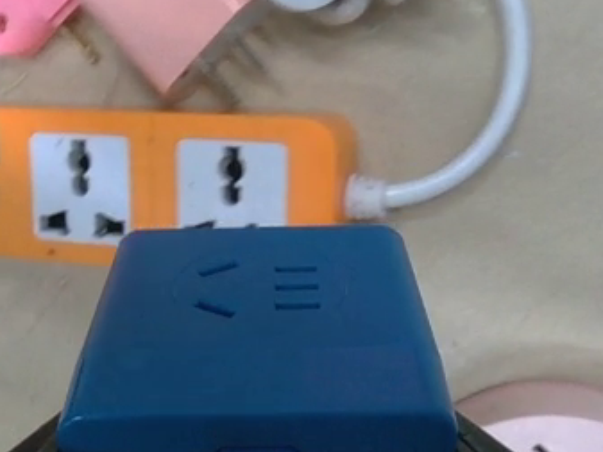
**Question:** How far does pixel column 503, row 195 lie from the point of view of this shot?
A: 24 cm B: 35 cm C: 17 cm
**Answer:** A

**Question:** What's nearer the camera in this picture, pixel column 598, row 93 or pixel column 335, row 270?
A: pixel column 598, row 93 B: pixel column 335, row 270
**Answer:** B

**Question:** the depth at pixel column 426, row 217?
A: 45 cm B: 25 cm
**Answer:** B

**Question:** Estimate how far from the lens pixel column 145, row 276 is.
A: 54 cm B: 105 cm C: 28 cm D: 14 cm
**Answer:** D

